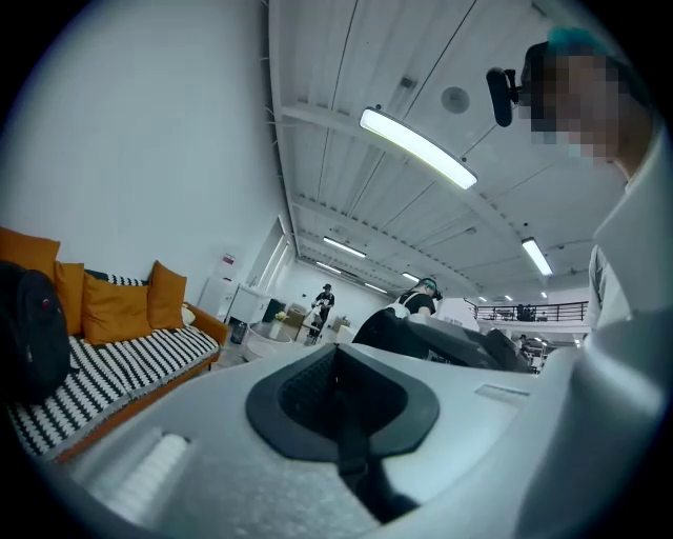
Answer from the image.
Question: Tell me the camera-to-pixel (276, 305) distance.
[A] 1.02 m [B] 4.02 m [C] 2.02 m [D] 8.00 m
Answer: B

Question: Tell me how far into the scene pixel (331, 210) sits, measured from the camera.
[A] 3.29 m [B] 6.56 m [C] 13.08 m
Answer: A

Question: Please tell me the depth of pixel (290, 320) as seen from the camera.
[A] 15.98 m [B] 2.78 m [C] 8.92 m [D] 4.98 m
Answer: D

